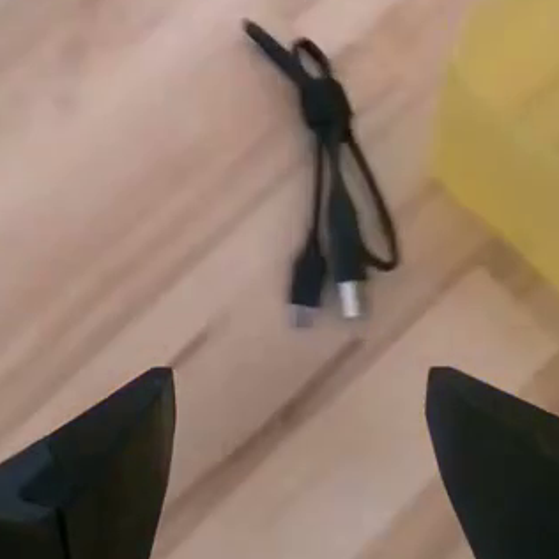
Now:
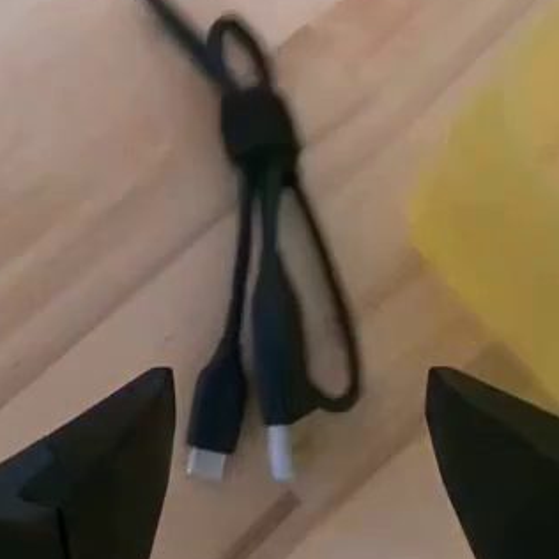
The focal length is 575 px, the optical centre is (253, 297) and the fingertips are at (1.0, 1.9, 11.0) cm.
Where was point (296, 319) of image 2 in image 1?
[355, 220]
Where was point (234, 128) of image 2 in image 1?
[309, 106]
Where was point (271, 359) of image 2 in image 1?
[340, 241]
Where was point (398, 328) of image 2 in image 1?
[426, 226]
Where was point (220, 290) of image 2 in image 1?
[305, 205]
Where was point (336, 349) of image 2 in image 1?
[382, 234]
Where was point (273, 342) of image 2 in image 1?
[341, 231]
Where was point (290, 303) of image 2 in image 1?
[351, 211]
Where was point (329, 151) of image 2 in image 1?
[373, 116]
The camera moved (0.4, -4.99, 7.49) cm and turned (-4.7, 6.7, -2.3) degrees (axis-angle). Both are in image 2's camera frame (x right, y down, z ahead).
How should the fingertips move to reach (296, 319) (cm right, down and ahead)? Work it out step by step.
Match in image 1: (355, 220)
Lens distortion: small
Without the rotation = (355, 220) rotated by (4.7, -6.7, 2.3) degrees = (292, 176)
Parallax in y = 176 − 319 = -143 px
Pixels from centre = 176 − 297 = -121 px
Depth = (focal length × move down − pixels from centre × move ahead) / parallax = (575 × (-4.99) − (-121) × 7.49) / (-143) = (-2869.25 − (-906.29)) / (-143) = -1962.96 / (-143) = 13.7 cm
Right of the camera = (x − centre x) × depth / focal length = (296 − 253) × 13.7 / 575 = 1.0 cm
Down from the camera = (y − centre y) × depth / focal length = (319 − 297) × 13.7 / 575 = 0.5 cm
From the fingertips = (right, down, depth) − fingertips = (1.0, 0.5, 13.7) − (1.0, 1.9, 11.0) = (0.0, -1.4, 2.7) cm
If I closed now, would that point be between the fingertips? no
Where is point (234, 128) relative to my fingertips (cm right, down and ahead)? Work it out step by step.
Match in image 1: (309, 106)
Lens distortion: small
Without the rotation = (309, 106) rotated by (4.7, -6.7, 2.3) degrees = (251, 54)
Parallax in y = 54 − 128 = -74 px
Pixels from centre = 54 − 297 = -243 px
Depth = (focal length × move down − pixels from centre × move ahead) / parallax = (575 × (-4.99) − (-243) × 7.49) / (-74) = (-2869.25 − (-1820.07)) / (-74) = -1049.18 / (-74) = 14.2 cm
Right of the camera = (x − centre x) × depth / focal length = (234 − 253) × 14.2 / 575 = -0.5 cm
Down from the camera = (y − centre y) × depth / focal length = (128 − 297) × 14.2 / 575 = -4.2 cm
From the fingertips = (right, down, depth) − fingertips = (-0.5, -4.2, 14.2) − (1.0, 1.9, 11.0) = (-1.5, -6.1, 3.2) cm
If I closed now, would that point be between the fingertips? no
